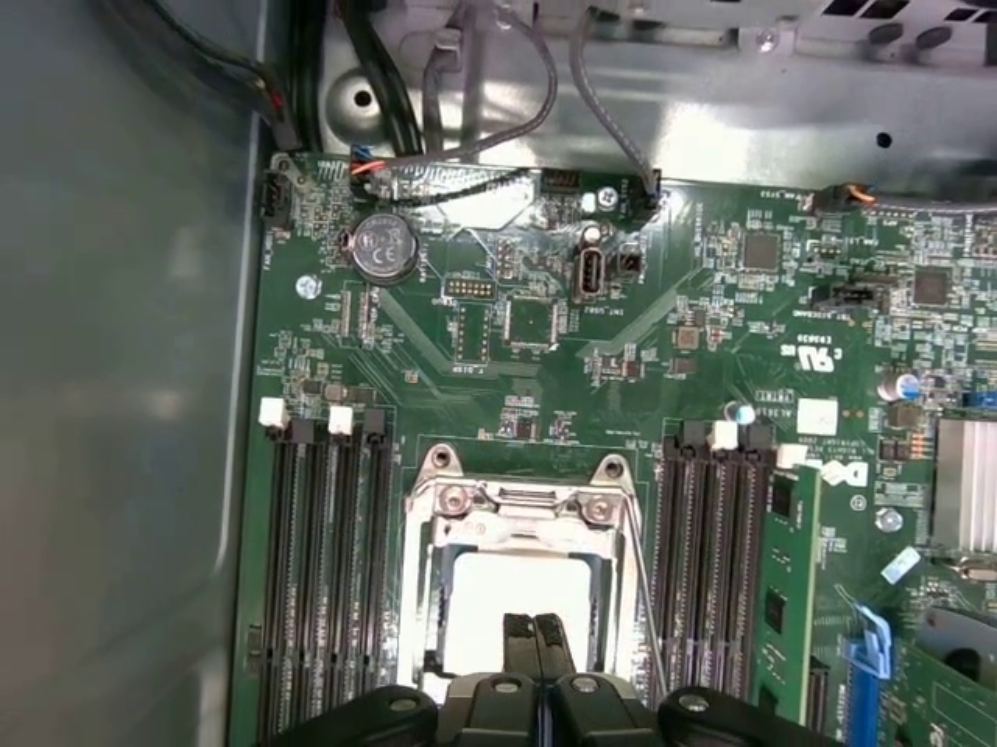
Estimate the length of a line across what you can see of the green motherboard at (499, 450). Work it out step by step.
Actual size ≈ 22.5 cm
Opposite edges: (248, 450), (935, 450)
Apparent size = 935 - 248 = 687 px
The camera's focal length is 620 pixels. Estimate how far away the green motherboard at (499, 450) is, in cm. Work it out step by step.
Depth = focal length · actual size / apparent size = 620 · 22.5 / 687 = 20.3 cm
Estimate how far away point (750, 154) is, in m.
0.216
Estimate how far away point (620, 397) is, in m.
0.200
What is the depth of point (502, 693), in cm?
10.8
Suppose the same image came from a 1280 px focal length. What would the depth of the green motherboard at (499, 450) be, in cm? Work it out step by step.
Depth = focal length · actual size / apparent size = 1280 · 22.5 / 687 = 41.9 cm
